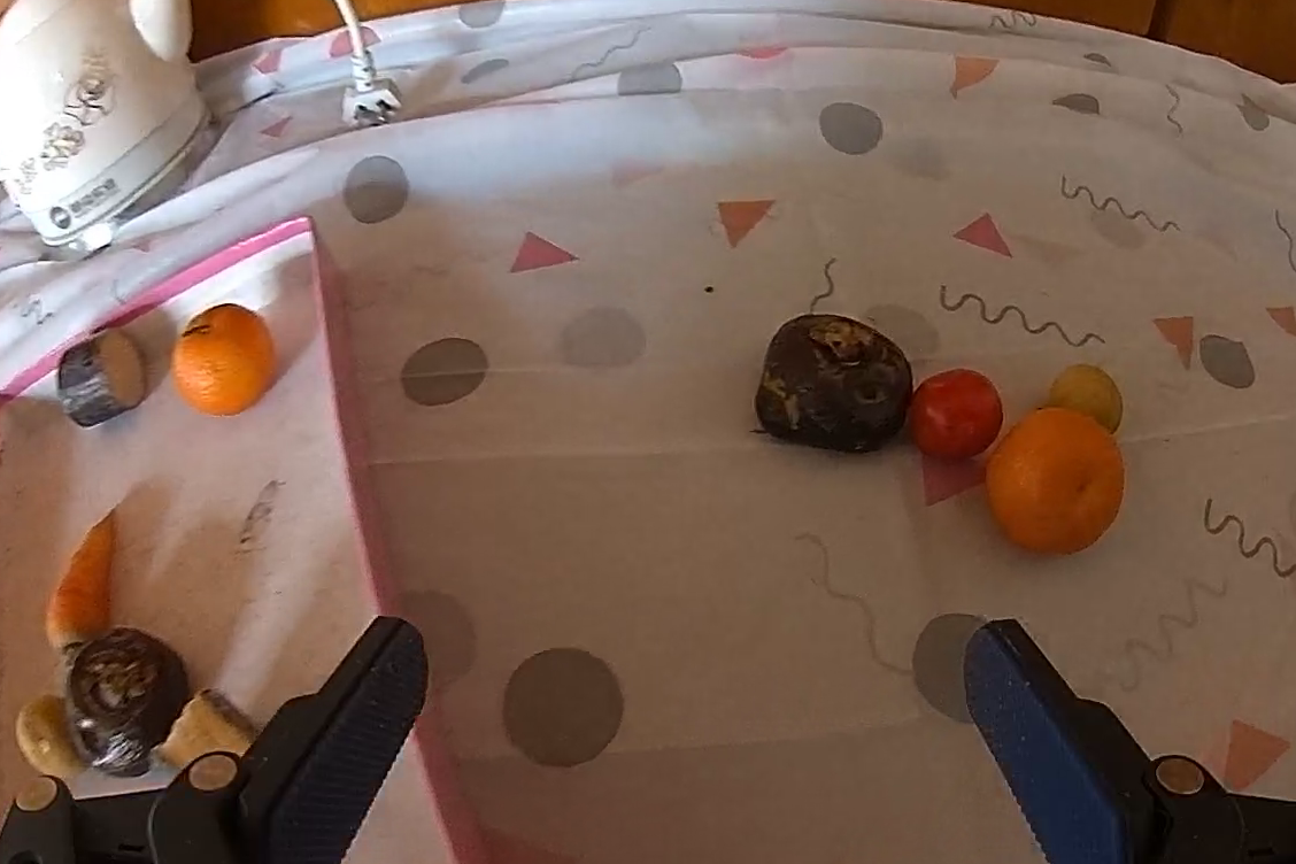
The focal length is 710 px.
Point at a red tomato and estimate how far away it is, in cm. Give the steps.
Position in the image: (954, 413)
Edge pixels: (955, 369), (955, 462)
Size in the image = 462 - 369 = 93 px
Physical size: about 2.8 cm
Depth = focal length * physical size / size in the image = 710 * 2.8 / 93 = 21.4 cm
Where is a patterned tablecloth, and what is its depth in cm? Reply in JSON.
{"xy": [653, 494], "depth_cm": 20.4}
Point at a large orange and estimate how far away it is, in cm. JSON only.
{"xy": [1056, 481], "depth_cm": 17.2}
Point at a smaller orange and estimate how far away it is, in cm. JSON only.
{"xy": [224, 357], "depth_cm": 20.1}
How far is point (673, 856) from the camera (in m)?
0.14
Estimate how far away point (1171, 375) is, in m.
0.23
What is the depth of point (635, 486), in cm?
20.5
